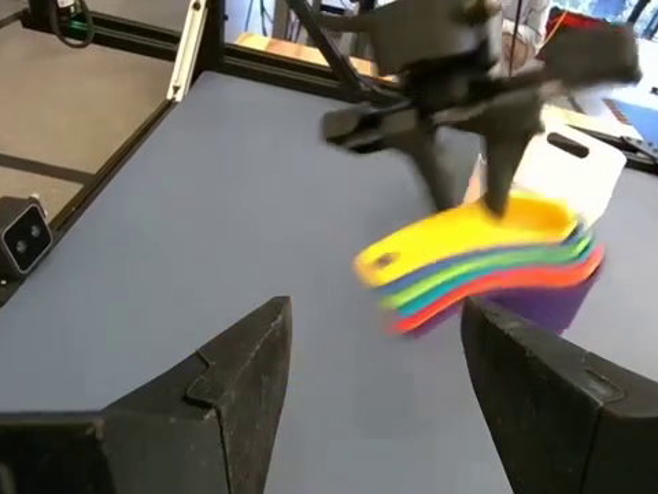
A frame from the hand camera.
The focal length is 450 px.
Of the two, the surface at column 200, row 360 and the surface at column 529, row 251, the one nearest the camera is the surface at column 200, row 360.
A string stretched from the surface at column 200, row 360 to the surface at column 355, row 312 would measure 12.7 inches.
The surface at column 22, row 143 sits 69.8 inches from the camera.
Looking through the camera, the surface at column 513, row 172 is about 10.0 inches away.
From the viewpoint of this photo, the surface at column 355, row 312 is 15.4 inches away.
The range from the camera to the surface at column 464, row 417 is 13.2 inches.
